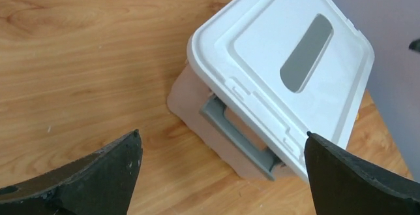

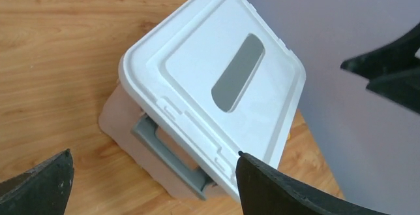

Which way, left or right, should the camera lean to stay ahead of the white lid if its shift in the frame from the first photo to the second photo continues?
left

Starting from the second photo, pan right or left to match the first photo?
left

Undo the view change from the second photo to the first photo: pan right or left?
right

